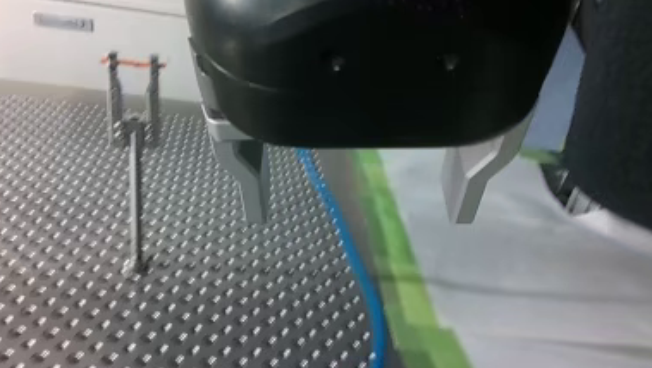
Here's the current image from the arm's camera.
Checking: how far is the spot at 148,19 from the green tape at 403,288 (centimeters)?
Approximately 92.2 cm
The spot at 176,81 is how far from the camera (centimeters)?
Approximately 118.7 cm
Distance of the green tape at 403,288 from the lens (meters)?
Approximately 0.442 m
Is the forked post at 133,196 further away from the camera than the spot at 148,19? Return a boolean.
False
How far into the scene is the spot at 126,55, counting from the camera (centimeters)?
Approximately 114.9 cm
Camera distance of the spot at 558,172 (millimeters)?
Approximately 800 mm
